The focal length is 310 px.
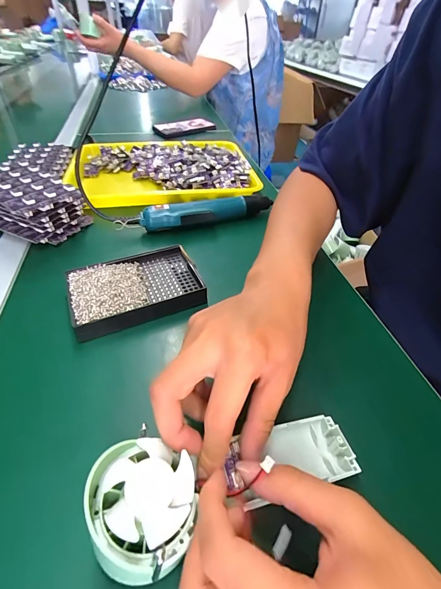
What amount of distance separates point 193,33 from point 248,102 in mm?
1731

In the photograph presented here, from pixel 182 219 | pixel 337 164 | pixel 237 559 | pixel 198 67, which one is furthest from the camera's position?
pixel 198 67

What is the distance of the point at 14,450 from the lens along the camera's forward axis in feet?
1.432

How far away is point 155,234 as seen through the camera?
1.478ft

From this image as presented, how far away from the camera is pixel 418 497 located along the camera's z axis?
0.262 meters

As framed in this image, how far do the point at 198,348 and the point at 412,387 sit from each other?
24.7cm

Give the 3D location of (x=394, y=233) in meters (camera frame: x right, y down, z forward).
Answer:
(0.190, -0.067, 0.329)

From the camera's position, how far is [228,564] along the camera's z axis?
13.9 cm

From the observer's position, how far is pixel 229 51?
0.864 m

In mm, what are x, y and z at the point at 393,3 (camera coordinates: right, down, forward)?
(710, -1196, 1166)

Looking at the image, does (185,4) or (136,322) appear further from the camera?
(185,4)

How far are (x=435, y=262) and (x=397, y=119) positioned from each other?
0.469 feet

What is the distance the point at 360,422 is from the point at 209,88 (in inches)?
43.36

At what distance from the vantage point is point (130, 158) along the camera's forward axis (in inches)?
23.29

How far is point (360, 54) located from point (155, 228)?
5.174ft

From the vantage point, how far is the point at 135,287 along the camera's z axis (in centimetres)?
34.0

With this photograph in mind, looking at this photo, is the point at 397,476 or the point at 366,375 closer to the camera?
the point at 397,476

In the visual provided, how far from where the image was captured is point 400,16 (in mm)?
1210

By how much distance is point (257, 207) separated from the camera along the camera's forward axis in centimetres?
48.0

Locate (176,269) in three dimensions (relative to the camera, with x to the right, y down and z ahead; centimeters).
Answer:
(-5.4, -3.1, 36.9)

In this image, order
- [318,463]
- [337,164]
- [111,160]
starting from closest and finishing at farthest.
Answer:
[318,463] < [337,164] < [111,160]

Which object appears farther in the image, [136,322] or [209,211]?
[209,211]

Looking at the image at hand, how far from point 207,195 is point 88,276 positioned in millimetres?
242
